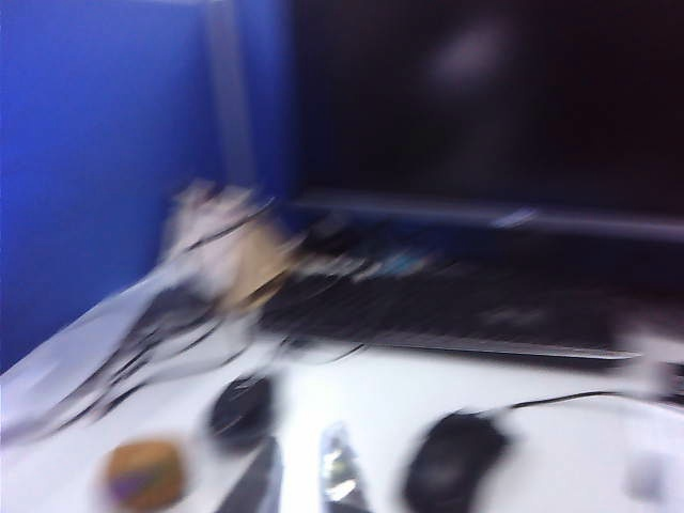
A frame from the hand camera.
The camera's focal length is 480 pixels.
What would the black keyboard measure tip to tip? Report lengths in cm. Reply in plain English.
I'd say 39.4 centimeters.
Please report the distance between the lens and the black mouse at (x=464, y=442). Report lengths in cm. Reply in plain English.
Maybe 38.4 centimeters.
